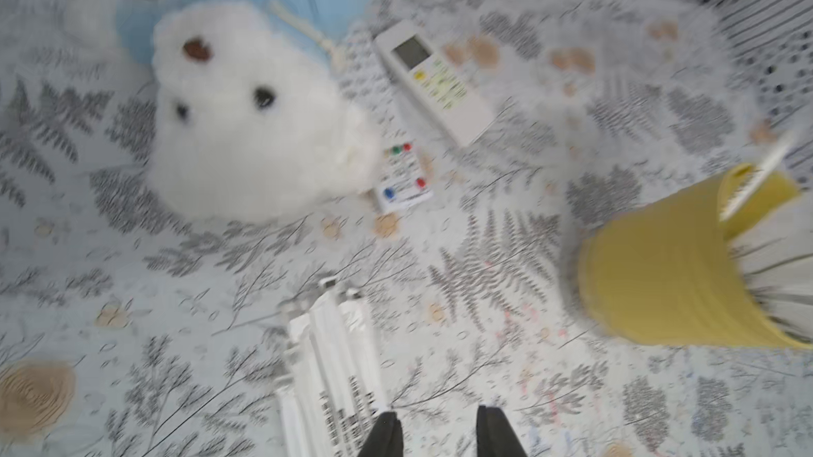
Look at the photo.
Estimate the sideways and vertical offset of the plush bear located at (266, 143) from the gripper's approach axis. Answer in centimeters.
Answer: The in-plane displacement from the gripper axis to the plush bear located at (266, 143) amounts to 9.6 cm left and 3.8 cm up.
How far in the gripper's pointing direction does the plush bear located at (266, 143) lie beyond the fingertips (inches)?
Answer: Something like 5.2 in.
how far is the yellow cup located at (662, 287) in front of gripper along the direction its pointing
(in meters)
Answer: 0.130 m forward.
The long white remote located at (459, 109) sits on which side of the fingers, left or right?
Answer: For the long white remote located at (459, 109), it's right.
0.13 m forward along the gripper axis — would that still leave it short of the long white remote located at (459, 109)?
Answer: Yep.
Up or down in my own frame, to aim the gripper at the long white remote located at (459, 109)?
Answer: In the gripper's frame, pointing straight at the long white remote located at (459, 109) requires the gripper to move up.
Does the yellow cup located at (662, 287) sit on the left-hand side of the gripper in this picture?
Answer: Nope.
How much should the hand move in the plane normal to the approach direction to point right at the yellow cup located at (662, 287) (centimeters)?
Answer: To line the gripper up with the yellow cup located at (662, 287) in its own frame, it should move 15.2 cm right and 5.2 cm down.
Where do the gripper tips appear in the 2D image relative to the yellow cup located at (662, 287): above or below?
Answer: The gripper tips appear below the yellow cup located at (662, 287) in the 2D image.
